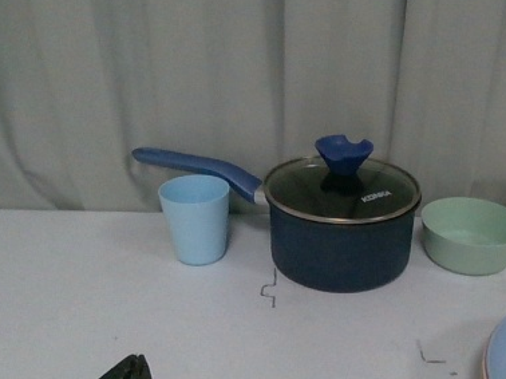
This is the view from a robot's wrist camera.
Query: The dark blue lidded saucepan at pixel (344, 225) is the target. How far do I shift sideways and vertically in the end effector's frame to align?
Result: It's 0.026 meters right and 0.165 meters down.
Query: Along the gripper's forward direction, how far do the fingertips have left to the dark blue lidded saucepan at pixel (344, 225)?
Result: 0.370 meters along the approach axis.
